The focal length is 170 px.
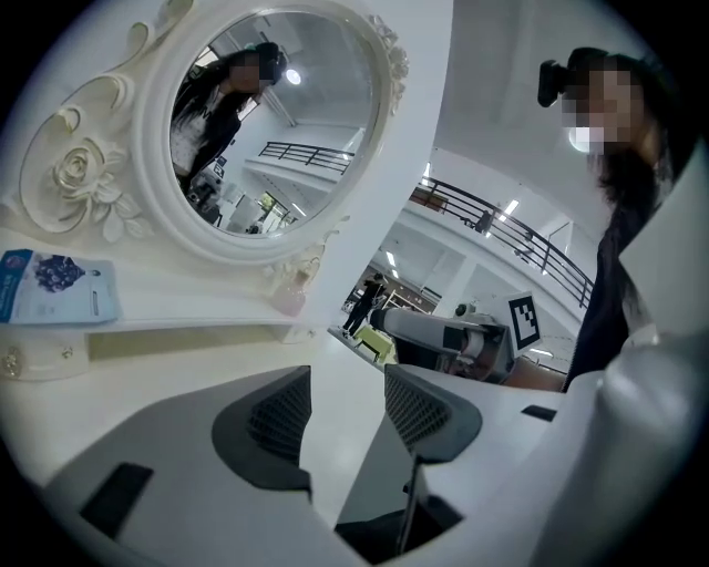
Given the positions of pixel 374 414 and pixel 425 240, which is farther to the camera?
pixel 425 240

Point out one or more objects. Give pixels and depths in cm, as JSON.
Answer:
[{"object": "bottle", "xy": [291, 296], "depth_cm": 37.8}]

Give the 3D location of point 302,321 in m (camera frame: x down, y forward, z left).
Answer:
(0.098, 0.407, 0.126)

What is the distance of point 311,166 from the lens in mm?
3931

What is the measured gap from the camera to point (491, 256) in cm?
236.2

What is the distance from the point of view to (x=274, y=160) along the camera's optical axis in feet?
13.960

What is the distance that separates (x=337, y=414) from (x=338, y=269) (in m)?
0.545

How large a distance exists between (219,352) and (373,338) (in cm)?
315.7

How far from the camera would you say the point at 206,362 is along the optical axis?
20.8 centimetres

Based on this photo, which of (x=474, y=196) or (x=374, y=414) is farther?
(x=474, y=196)

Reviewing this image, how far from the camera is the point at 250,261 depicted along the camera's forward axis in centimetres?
31.7

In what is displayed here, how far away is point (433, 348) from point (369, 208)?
0.620 meters

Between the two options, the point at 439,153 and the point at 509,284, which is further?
the point at 439,153

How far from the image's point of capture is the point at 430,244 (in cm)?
316.5

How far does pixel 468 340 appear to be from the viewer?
0.137 m

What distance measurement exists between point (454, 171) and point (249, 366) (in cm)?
530.4

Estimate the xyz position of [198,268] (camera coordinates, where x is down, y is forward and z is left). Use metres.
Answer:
(-0.026, 0.231, 0.270)

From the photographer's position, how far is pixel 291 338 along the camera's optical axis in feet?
1.384
